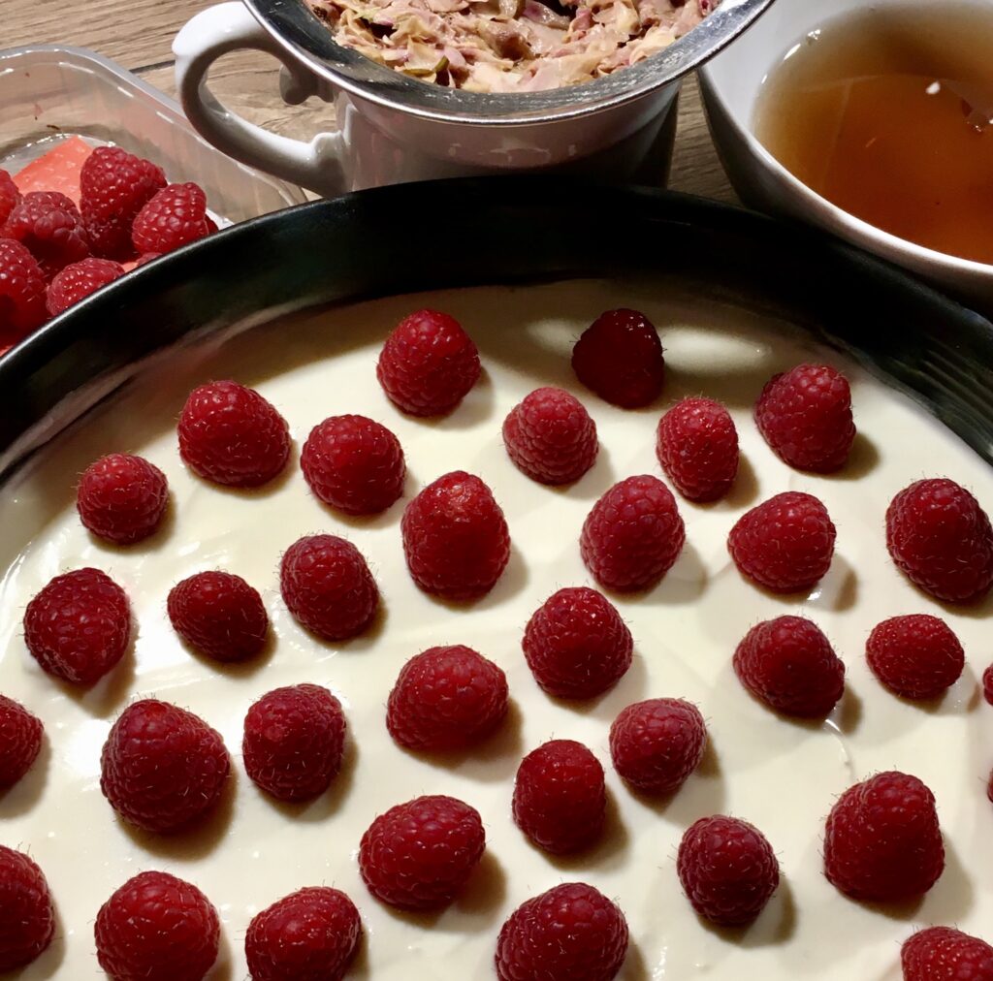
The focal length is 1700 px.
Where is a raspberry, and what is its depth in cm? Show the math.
Position in the image: (162, 767)
Opposite edges: (130, 705), (192, 823)
Span in pixels = sqrt((192 - 130)^2 + (823 - 705)^2) = 133 px
Real span ≈ 2.1 cm
Depth = focal length * real span / span in pixels = 1700 * 2.1 / 133 = 26.8 cm
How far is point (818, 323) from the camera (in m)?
0.31
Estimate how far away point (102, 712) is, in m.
0.28
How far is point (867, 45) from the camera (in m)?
0.35
